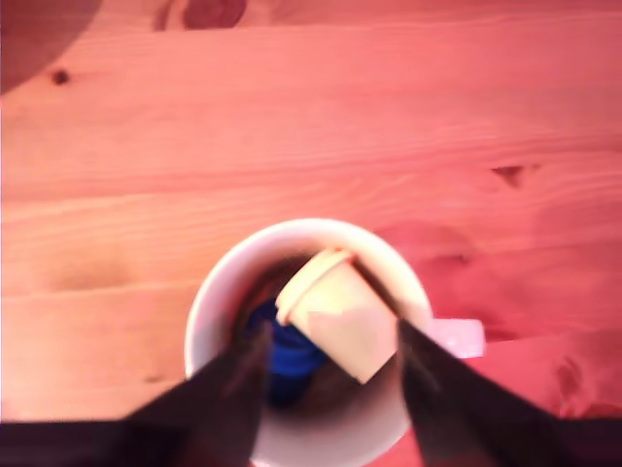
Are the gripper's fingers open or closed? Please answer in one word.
Open

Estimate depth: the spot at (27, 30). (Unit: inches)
about 9.5 inches

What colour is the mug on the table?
The mug is white, with a pinkish tint from the lighting.

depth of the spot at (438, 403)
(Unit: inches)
about 3.7 inches

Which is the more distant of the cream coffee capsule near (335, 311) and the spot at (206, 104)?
the spot at (206, 104)

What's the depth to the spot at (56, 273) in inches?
about 8.6 inches

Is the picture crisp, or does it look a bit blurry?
It looks a bit blurry, with soft edges and little fine detail.

